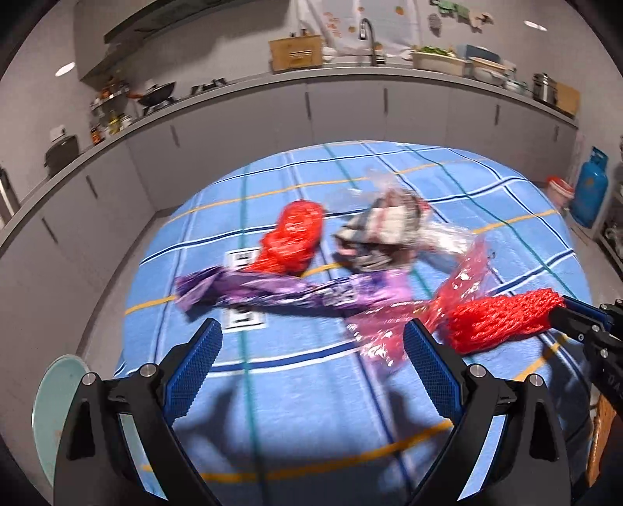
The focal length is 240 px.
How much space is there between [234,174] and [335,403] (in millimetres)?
386

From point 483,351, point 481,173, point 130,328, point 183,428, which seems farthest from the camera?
point 481,173

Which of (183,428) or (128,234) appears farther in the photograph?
(128,234)

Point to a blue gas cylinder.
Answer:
(592,191)

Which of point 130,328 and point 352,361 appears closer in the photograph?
point 352,361

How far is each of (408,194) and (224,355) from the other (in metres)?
0.201

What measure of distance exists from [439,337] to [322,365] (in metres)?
0.085

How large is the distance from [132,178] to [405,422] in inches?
72.91

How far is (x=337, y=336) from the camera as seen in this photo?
169 mm

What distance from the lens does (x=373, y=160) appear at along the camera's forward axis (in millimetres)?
387

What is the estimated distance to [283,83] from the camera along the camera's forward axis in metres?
1.035

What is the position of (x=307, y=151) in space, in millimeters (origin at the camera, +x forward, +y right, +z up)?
(436, -10, 202)

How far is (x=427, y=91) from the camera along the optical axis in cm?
102.6

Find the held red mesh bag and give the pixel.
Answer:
[502,323]

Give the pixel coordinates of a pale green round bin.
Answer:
(51, 413)

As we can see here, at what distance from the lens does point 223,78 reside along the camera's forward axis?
1.234 meters

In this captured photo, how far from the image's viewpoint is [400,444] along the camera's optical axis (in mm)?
102

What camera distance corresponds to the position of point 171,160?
1.302 m

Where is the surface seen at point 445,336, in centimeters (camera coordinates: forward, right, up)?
(14.1, 9.2, -5.5)

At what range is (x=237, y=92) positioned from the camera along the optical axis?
1051 millimetres
